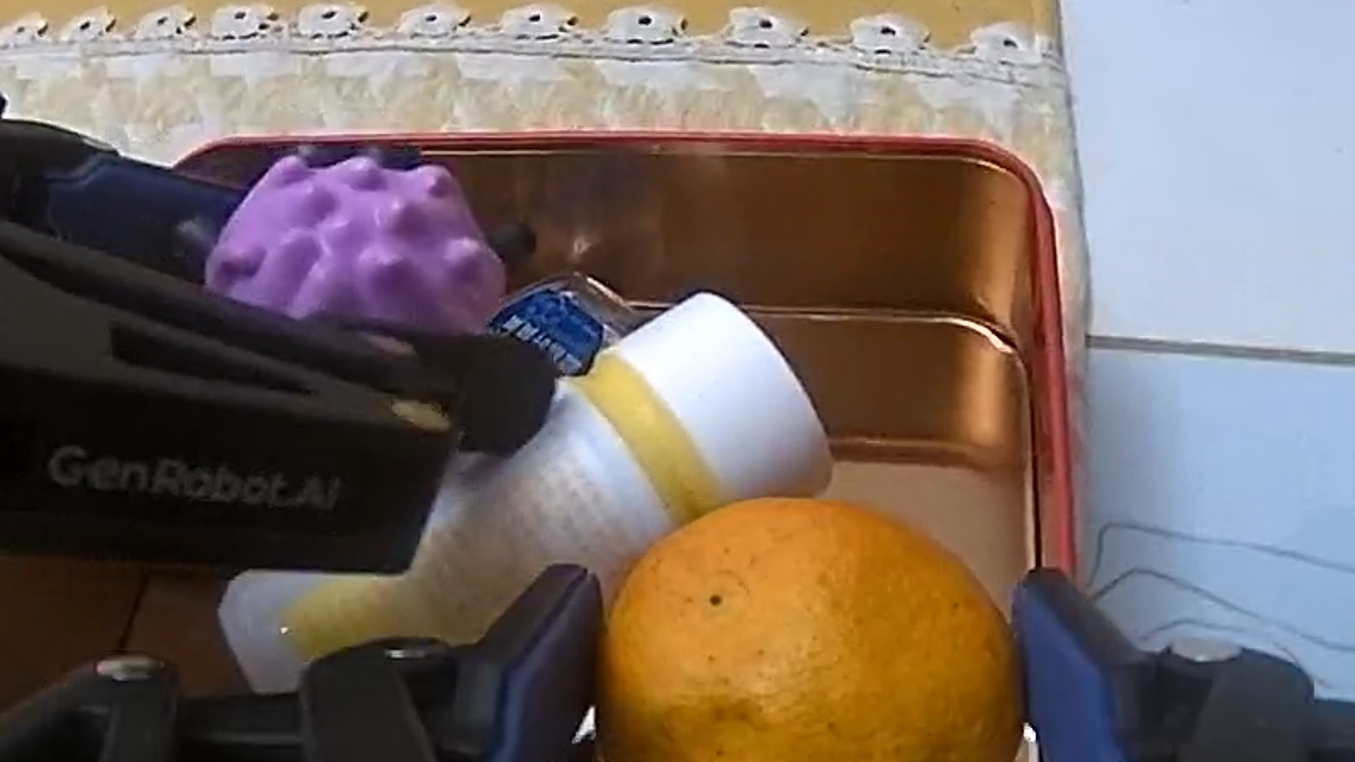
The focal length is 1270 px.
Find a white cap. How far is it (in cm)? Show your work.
Location: (739, 401)
Edge pixels: (690, 438), (787, 364)
Span in pixels = √((787 - 690)² + (438 - 364)²) = 122 px
Actual span ≈ 2.2 cm
Distance = focal length × actual span / span in pixels = 1270 × 2.2 / 122 = 22.9 cm
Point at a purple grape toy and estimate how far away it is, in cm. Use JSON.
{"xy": [352, 240], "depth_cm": 19.3}
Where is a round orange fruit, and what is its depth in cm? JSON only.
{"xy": [805, 684], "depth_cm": 11.8}
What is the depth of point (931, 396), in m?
0.269
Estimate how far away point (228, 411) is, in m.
0.117
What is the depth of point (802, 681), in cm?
11.9
